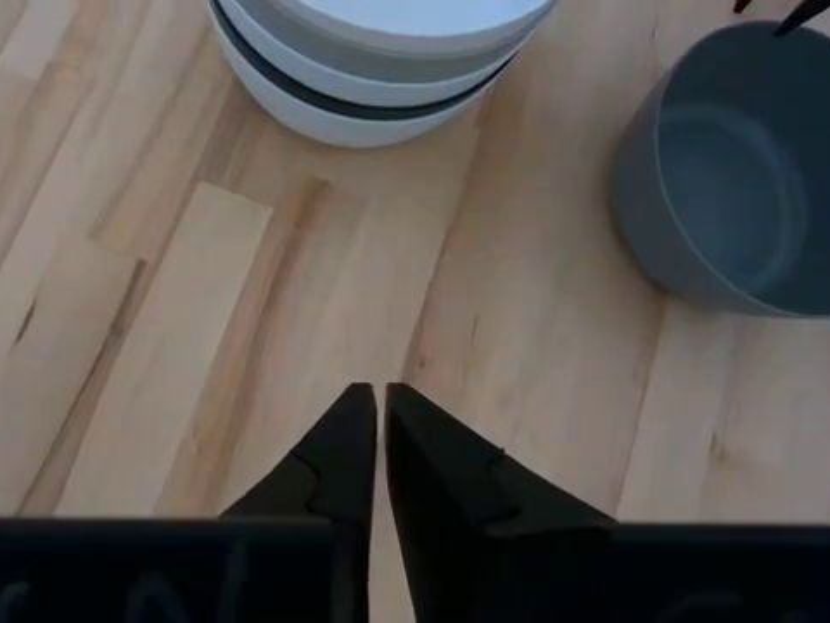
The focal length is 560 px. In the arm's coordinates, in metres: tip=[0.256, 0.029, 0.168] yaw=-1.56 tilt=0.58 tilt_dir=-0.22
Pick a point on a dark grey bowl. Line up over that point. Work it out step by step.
Dark grey bowl: at (749, 172)
Going straight down, the gripper lands at: (302, 431)
Gap right in the image ≈ 0.279 m
Gap up in the image ≈ 0.157 m
Image right, in the arm's axes = (cos(yaw), sin(yaw)) = (cos(-1.56), sin(-1.56)) = (0.011, -1.000)
Image up, in the arm's axes = (-sin(yaw), cos(yaw)) = (1.000, 0.011)
Move = gap right · image right + gap up · image up = 0.279 · (0.011, -1.000) + 0.157 · (1.000, 0.011) = (0.160, -0.277) m
New position = tip + move = (0.256, 0.029) + (0.160, -0.277) = (0.416, -0.248) m
Distance to move = √(0.160² + (-0.277)²) = 0.320 m
Lined up before moving (within 0.02 m)? 0.320 ≥ 0.02, so no
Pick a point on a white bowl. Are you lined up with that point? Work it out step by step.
White bowl: at (346, 123)
Going straight down, the gripper lands at: (302, 431)
Gap right in the image ≈ 0.014 m
Gap up in the image ≈ 0.136 m
Image right, in the arm's axes = (cos(yaw), sin(yaw)) = (cos(-1.56), sin(-1.56)) = (0.011, -1.000)
Image up, in the arm's axes = (-sin(yaw), cos(yaw)) = (1.000, 0.011)
Move = gap right · image right + gap up · image up = 0.014 · (0.011, -1.000) + 0.136 · (1.000, 0.011) = (0.136, -0.013) m
New position = tip + move = (0.256, 0.029) + (0.136, -0.013) = (0.392, 0.016) m
Distance to move = √(0.136² + (-0.013)²) = 0.137 m
Lined up (within 0.02 m)? 0.137 ≥ 0.02, so no
